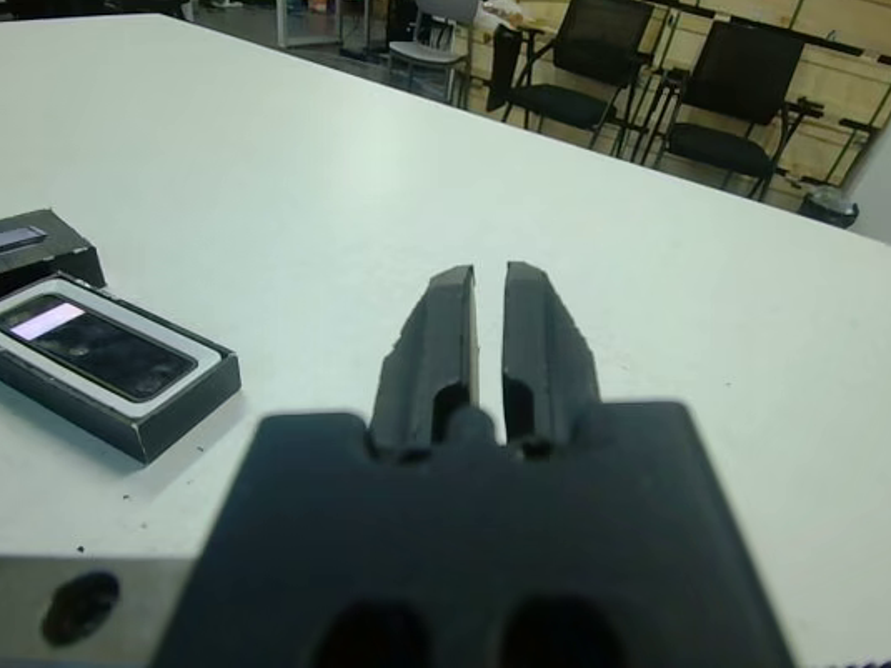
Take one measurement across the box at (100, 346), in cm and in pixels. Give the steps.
Actual size ≈ 5.3 cm
Endpoints: (65, 417), (122, 302)
Apparent size = √((122 - 65)² + (417 - 302)²) = 128 px
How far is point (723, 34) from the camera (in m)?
2.213
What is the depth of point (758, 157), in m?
2.148
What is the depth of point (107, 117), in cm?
44.2
